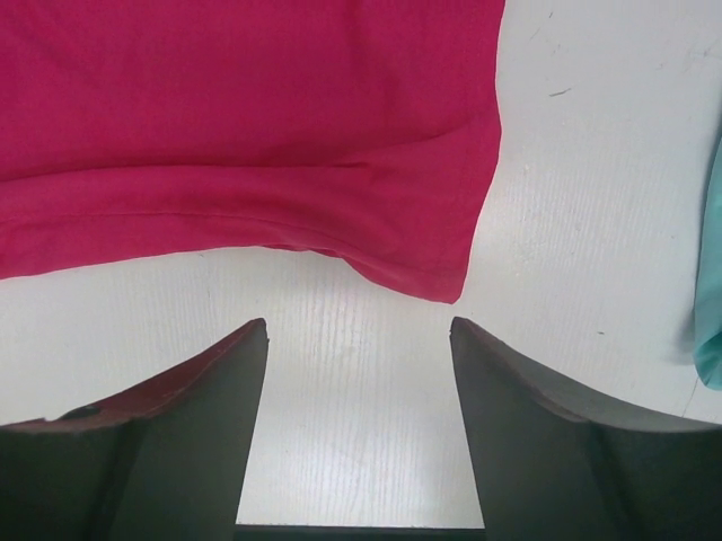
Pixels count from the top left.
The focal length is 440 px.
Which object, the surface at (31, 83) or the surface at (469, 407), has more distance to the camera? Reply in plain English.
The surface at (31, 83) is deeper.
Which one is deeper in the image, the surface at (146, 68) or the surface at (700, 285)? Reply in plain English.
The surface at (700, 285), by depth.
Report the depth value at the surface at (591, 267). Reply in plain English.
31.1 cm, roughly.
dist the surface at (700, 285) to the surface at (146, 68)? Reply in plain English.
Roughly 39.9 cm.
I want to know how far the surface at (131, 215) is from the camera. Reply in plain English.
Estimated at 27.7 cm.
